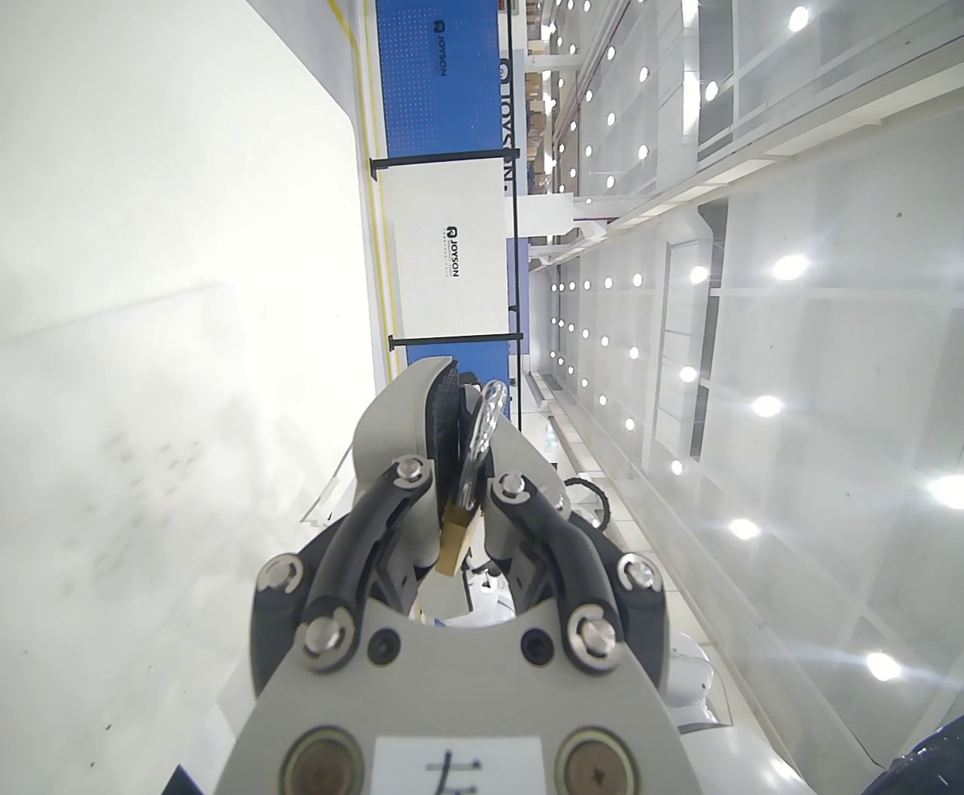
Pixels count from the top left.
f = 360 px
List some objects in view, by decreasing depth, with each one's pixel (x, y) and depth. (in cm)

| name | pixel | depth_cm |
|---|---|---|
| ceiling light | [745, 529] | 444.0 |
| ceiling light | [764, 406] | 413.7 |
| ceiling light | [790, 267] | 375.7 |
| white banner panel | [446, 220] | 266.1 |
| blue banner panel | [440, 65] | 230.3 |

